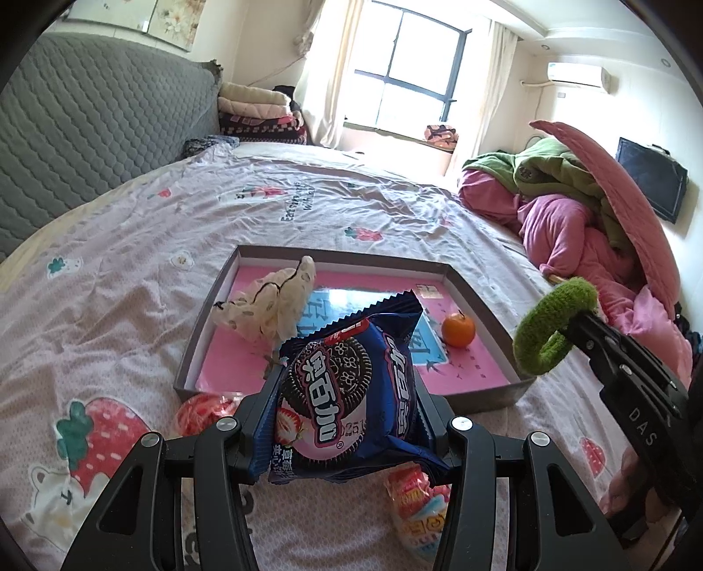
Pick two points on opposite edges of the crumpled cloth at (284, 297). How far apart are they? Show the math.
Actual span: about 8.7 cm
Endpoints: (243, 337), (315, 268)
Apparent span = sqrt((315 - 243)^2 + (337 - 268)^2) = 100 px
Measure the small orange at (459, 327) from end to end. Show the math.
Actual span: about 3.8 cm
Endpoints: (446, 345), (468, 316)
Apparent span = sqrt((468 - 446)^2 + (345 - 316)^2) = 36 px
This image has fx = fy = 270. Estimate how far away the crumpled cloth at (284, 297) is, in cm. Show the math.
Distance from the camera = focal length * actual span / apparent span = 270 * 8.7 / 100 = 23.5 cm
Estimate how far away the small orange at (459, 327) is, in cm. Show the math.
Distance from the camera = focal length * actual span / apparent span = 270 * 3.8 / 36 = 28.5 cm
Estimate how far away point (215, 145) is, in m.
0.806
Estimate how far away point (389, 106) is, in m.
2.798
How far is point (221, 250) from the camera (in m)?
0.353
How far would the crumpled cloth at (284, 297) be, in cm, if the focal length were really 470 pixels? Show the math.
Distance from the camera = focal length * actual span / apparent span = 470 * 8.7 / 100 = 40.9 cm
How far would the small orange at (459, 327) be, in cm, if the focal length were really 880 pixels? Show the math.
Distance from the camera = focal length * actual span / apparent span = 880 * 3.8 / 36 = 92.9 cm
